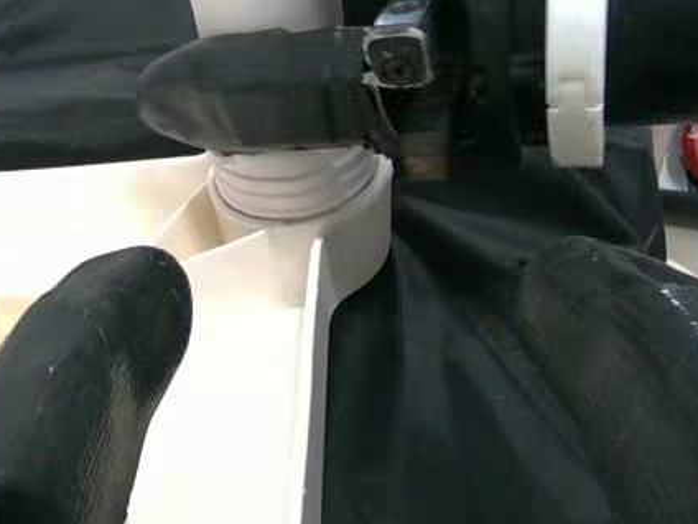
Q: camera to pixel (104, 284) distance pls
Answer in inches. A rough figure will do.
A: It's about 3 inches away.
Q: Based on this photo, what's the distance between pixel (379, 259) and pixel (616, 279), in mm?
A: The distance is about 123 millimetres.
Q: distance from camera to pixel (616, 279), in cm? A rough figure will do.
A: I'd estimate 8 centimetres.
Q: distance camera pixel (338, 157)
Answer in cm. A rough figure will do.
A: I'd estimate 17 centimetres.
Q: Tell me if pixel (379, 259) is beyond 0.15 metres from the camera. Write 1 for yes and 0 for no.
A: 1
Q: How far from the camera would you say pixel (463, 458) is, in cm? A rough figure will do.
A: I'd say 17 centimetres.
